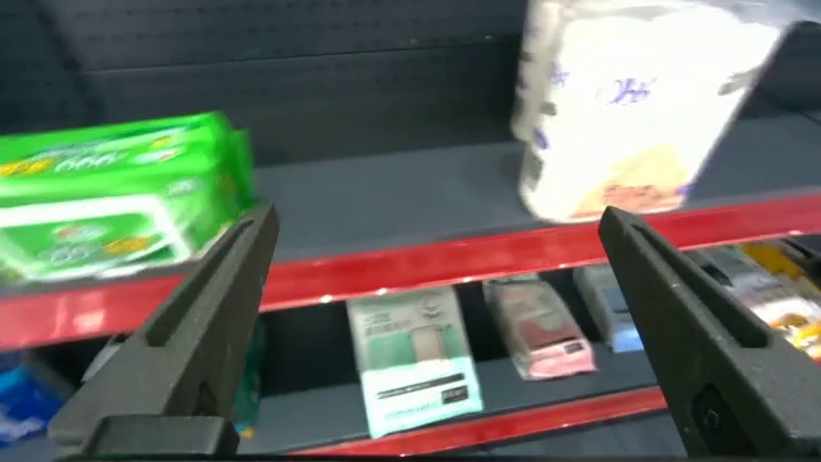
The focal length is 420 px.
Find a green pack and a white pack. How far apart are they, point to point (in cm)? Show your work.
Green pack: at (116, 193), depth ≈ 26.9 cm
White pack: at (630, 104), depth ≈ 29.4 cm
Offset in the image plane ≈ 34.9 cm
Depth offset = 29.4 - 26.9 = 2.5 cm
Total distance = √(offset in the image plane² + depth offset²) = √(34.9² + 2.5²) = 35.0 cm
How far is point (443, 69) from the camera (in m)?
0.547
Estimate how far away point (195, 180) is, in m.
0.278
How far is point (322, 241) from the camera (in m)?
0.351
